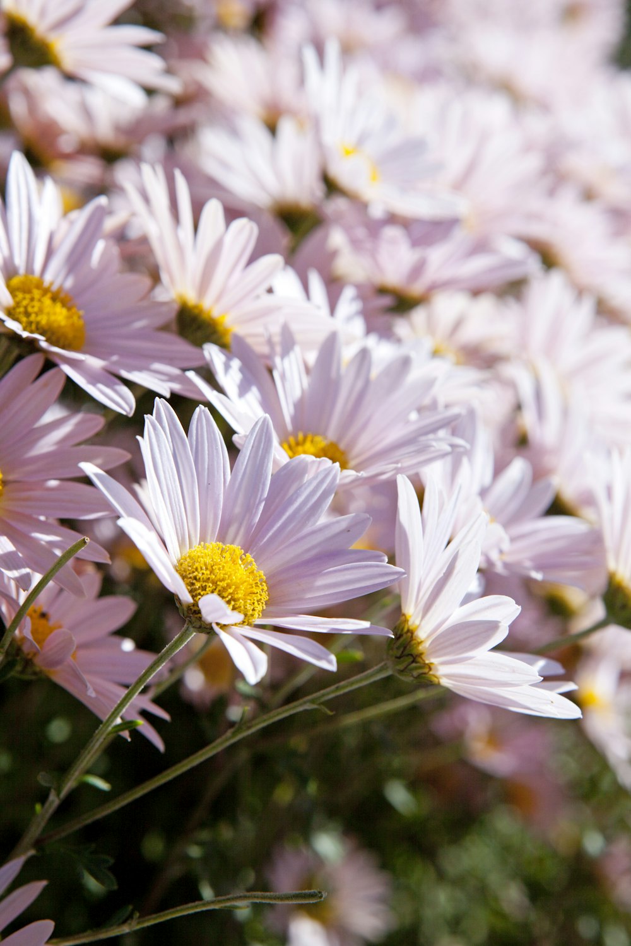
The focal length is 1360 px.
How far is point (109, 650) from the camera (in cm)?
25.3
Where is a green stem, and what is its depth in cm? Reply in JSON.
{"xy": [221, 747], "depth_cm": 22.8}
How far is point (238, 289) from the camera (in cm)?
27.9
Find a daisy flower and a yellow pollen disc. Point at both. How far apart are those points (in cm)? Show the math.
Daisy flower: at (245, 540), depth ~ 23.3 cm
Yellow pollen disc: at (223, 581), depth ~ 22.1 cm
Difference across the image ~ 0.7 cm
Depth difference = 23.3 - 22.1 = 1.2 cm
Straight-line distance = sqrt(difference across the image**2 + depth difference**2) = sqrt(0.7**2 + 1.2**2) = 1.4 cm
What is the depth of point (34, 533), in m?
0.23
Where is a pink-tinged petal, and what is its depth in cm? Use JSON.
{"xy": [409, 544], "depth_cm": 22.9}
